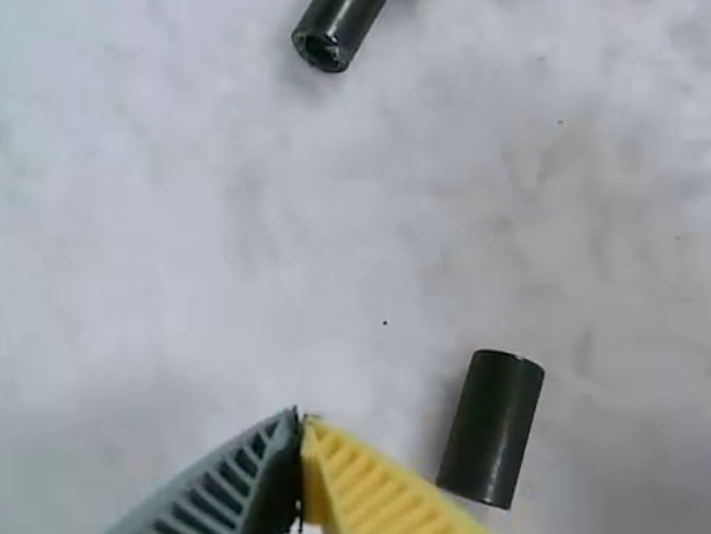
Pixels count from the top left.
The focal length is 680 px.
Pixel (50, 65) lies at roughly eight inches from the camera.
Of the loose sleeve near (493, 427) and pixel (636, 291), the more remote from the camera is pixel (636, 291).
Measured from the camera, pixel (524, 448) is six inches away.
Pixel (434, 353) is at a depth of seven inches.
The depth of pixel (514, 61) is eight inches.
Pixel (124, 101) is at a depth of seven inches.
Measured in 3D, the distance from pixel (434, 353) to the loose sleeve near (493, 427) is one inch.
